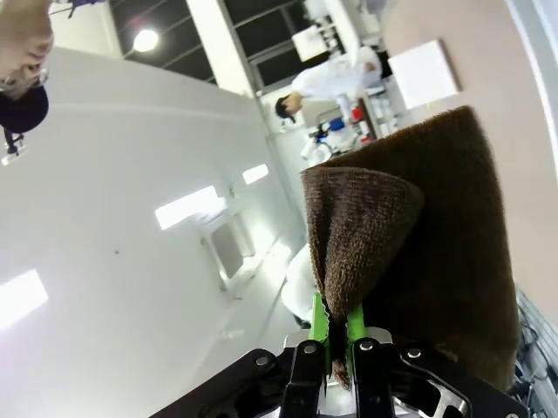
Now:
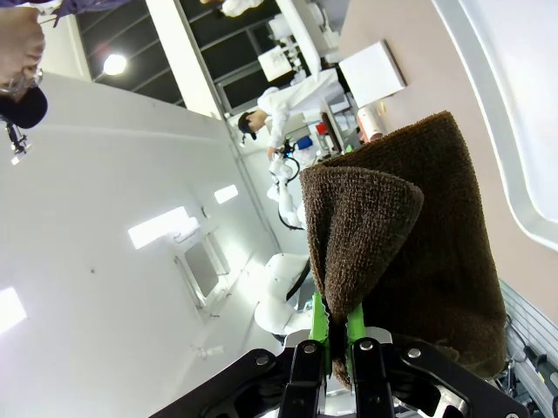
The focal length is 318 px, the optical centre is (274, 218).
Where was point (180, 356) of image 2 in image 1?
[201, 338]
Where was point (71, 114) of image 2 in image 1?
[99, 92]
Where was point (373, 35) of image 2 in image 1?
[427, 31]
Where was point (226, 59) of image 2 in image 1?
[260, 37]
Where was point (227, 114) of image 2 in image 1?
[259, 92]
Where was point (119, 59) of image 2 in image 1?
[150, 35]
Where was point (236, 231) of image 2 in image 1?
[264, 212]
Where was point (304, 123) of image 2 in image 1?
[337, 104]
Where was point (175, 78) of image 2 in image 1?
[207, 55]
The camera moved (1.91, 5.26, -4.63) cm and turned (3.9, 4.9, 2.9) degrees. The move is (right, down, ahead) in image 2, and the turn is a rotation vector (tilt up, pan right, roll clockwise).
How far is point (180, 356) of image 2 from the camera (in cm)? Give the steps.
Same point in image 1: (201, 338)
Lens distortion: too large to triangulate
Estimated depth ~ 233.9 cm
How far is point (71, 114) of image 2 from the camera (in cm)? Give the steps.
Same point in image 1: (99, 92)
Lens distortion: too large to triangulate
Estimated depth ~ 207.3 cm
